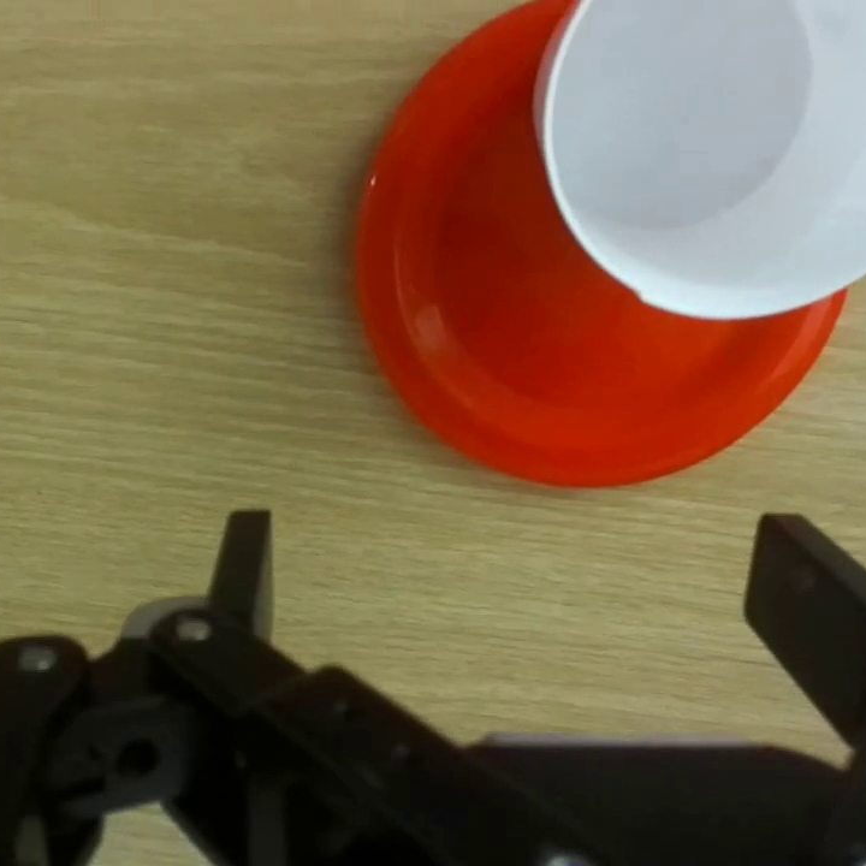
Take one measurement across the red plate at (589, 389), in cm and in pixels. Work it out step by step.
Actual size ≈ 13.5 cm
Opposite edges: (400, 109), (719, 450)
Apparent size = √((719 - 400)² + (450 - 109)²) = 467 px
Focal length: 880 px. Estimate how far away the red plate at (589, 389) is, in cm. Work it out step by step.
Depth = focal length × actual size / apparent size = 880 × 13.5 / 467 = 25.4 cm
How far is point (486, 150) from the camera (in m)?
0.247
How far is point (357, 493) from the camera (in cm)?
28.1
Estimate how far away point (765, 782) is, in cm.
9.1
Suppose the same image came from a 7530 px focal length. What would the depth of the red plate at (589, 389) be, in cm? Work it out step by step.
Depth = focal length × actual size / apparent size = 7530 × 13.5 / 467 = 217.7 cm
